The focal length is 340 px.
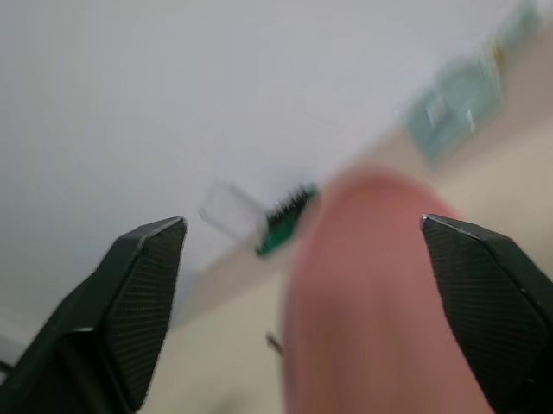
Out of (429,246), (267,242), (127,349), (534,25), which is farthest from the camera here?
(267,242)

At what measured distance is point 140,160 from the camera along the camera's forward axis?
803 mm

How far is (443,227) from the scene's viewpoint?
9.0 cm

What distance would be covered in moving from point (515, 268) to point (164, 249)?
76 mm

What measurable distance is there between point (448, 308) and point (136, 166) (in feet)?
2.699

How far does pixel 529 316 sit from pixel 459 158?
402 millimetres

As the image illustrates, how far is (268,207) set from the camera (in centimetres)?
80.6

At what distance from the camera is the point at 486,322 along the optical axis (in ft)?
0.236

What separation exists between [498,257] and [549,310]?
0.013 m

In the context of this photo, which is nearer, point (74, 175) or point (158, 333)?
point (158, 333)

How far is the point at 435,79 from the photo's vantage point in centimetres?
53.2

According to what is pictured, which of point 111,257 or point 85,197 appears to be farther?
point 85,197

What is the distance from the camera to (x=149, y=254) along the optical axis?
73 millimetres

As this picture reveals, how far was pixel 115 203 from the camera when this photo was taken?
2.947 ft

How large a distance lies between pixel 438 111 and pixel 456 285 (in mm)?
477

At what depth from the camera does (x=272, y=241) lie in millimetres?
715

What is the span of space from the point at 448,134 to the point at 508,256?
437 mm

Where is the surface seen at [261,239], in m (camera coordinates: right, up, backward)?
(-0.023, -0.077, -0.803)

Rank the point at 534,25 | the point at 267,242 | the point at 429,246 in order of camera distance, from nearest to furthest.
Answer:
the point at 429,246 → the point at 534,25 → the point at 267,242

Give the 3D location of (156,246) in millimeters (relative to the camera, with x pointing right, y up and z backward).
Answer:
(-26, -9, -77)

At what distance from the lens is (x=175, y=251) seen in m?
0.092

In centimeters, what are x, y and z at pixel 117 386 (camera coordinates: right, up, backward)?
(-2.8, -3.2, -6.1)

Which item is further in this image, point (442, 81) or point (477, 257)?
point (442, 81)
